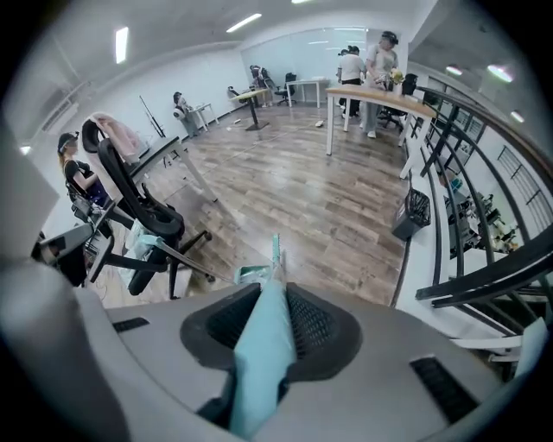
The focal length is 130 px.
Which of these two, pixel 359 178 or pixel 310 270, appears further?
pixel 359 178

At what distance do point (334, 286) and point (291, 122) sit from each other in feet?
9.64

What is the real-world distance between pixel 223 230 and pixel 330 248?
911 mm

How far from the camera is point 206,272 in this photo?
53.0cm

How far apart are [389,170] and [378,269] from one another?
46.74 inches

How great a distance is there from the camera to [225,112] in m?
4.13

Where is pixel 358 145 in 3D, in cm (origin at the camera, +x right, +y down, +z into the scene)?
(116.1, -103.2, 153.9)

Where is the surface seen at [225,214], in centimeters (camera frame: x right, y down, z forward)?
(-50.5, -3.7, 124.7)

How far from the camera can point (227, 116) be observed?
4.07m

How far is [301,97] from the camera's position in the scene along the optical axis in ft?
11.15

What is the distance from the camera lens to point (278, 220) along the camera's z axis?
109.1cm

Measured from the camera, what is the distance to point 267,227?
3.529 ft

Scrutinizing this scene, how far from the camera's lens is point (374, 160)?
132.3 cm

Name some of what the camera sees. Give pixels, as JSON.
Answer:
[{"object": "brush", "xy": [263, 350]}]

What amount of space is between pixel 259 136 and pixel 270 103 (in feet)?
9.79

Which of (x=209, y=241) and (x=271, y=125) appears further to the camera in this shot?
(x=271, y=125)

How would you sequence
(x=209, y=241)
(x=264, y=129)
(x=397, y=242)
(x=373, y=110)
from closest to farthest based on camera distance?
(x=397, y=242)
(x=209, y=241)
(x=373, y=110)
(x=264, y=129)

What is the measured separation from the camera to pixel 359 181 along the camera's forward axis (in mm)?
1174
